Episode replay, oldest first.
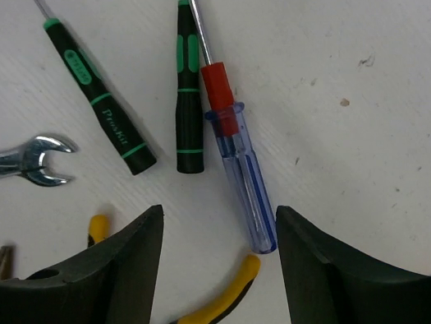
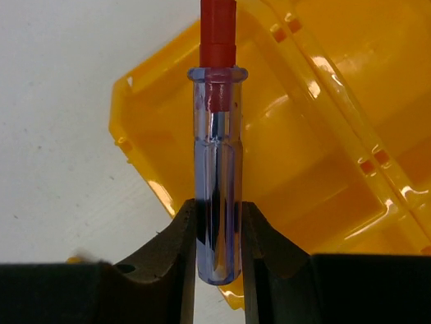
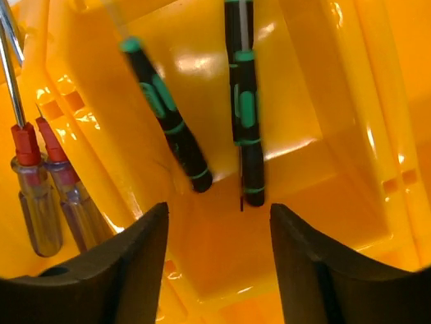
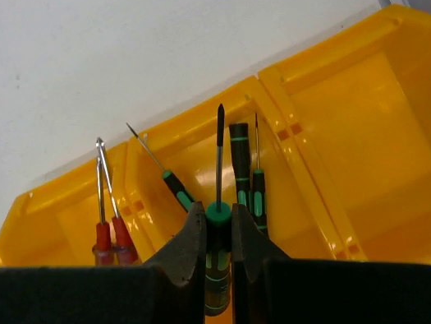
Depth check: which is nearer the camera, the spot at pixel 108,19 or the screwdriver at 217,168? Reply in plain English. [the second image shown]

The screwdriver at 217,168 is the nearer one.

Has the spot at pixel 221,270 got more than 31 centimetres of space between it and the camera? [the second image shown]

no

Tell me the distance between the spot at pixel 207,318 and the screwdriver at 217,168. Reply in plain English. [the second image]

Around 21.1 centimetres, point to point.

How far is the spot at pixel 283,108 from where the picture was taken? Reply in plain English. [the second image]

Maybe 25.7 centimetres.

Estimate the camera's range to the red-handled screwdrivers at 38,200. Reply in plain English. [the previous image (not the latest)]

Roughly 19.9 centimetres from the viewpoint.

